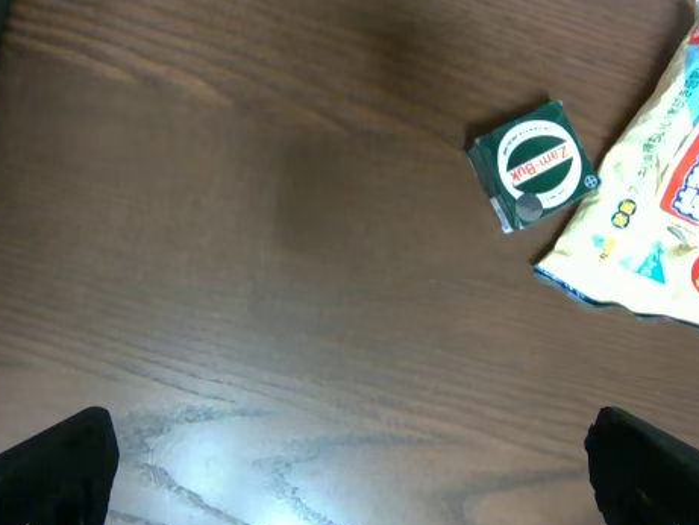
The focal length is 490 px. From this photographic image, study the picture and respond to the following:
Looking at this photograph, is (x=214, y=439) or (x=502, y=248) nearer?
(x=214, y=439)

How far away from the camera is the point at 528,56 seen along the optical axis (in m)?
0.336

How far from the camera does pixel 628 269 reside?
300mm

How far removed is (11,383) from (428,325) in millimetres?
253

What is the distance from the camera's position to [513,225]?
0.308 metres

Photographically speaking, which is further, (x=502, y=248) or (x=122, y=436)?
(x=502, y=248)

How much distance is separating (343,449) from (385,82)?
0.237 m

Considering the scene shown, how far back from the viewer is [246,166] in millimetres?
310

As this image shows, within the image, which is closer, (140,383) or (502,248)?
(140,383)

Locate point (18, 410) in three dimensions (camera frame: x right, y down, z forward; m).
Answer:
(-0.194, 0.087, 0.286)

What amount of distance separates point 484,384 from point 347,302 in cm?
10.4

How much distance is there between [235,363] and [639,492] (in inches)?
9.99

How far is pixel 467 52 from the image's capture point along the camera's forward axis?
0.332 m

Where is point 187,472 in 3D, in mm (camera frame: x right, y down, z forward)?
(-98, 126, 295)

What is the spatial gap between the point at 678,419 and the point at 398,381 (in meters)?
0.197

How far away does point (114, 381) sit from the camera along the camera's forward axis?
0.293 m

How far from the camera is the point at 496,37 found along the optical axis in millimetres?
335

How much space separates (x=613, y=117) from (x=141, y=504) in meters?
0.396

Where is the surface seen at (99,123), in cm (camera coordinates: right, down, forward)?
(-15.4, -8.6, 30.1)

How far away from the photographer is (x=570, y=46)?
34.0 cm

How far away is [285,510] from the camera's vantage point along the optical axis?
11.81 inches
